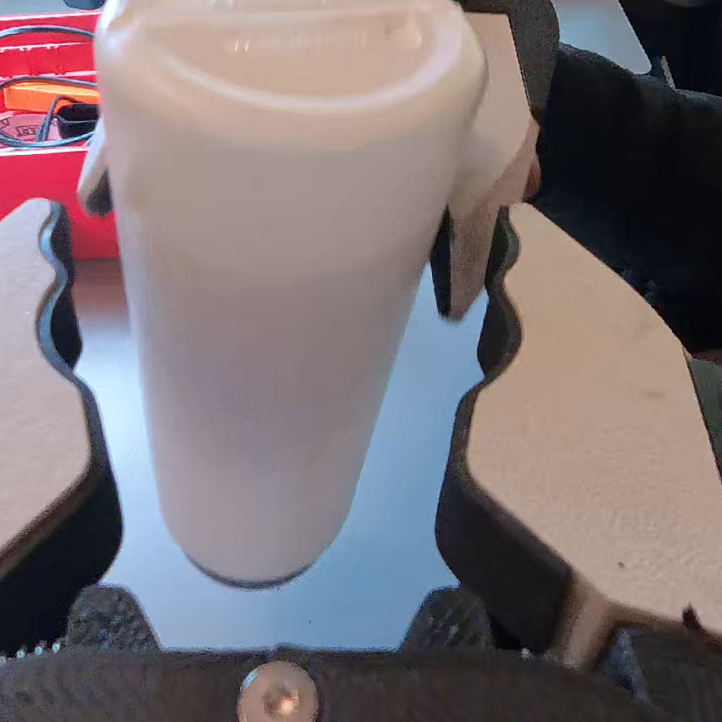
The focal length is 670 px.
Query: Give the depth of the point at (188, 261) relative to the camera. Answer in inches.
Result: It's 4.6 inches away.
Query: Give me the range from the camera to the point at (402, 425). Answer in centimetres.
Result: It's roughly 38.6 centimetres from the lens.
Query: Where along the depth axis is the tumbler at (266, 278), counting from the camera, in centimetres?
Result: It's about 11.7 centimetres away.
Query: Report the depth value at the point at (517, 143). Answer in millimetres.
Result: 158 millimetres from the camera.
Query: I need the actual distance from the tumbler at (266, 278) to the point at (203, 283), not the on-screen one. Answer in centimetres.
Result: ~1.3 centimetres
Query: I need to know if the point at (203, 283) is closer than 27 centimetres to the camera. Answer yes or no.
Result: Yes.
